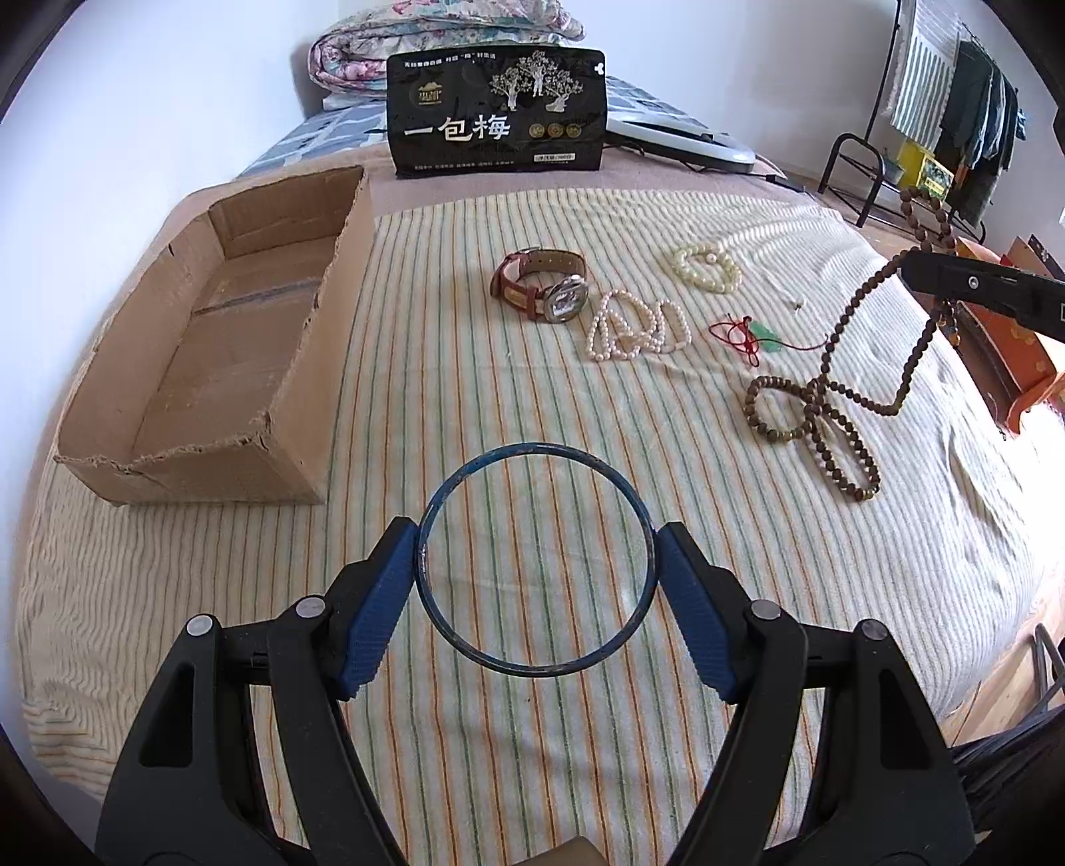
Before I do anything, I need to know how wide the brown-strap watch is. Use cm. No need to be exact.
Answer: approximately 6 cm
Estimate the camera's range to the cardboard box seen at (x=208, y=392). Use cm. No need to be exact.
Answer: approximately 20 cm
what is distance of the striped cloth seen at (x=482, y=768) to the camera
Use cm. No need to be exact.
Answer: approximately 11 cm
